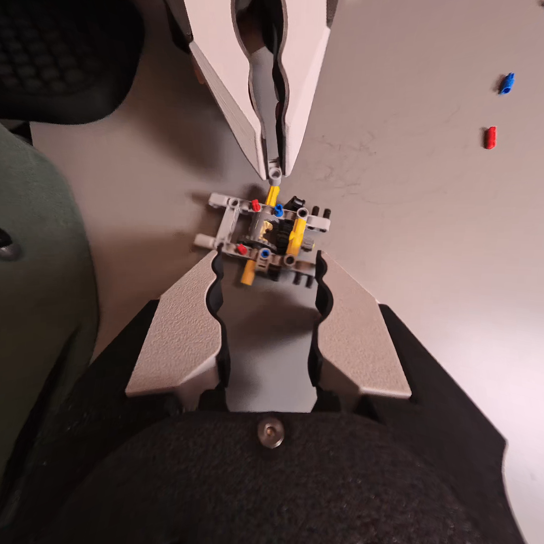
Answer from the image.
The range from the camera to the surface at (531, 136) is 164mm.
The surface at (520, 295) lies at roughly 152mm from the camera.
From the lens, the surface at (76, 70) is about 181mm away.
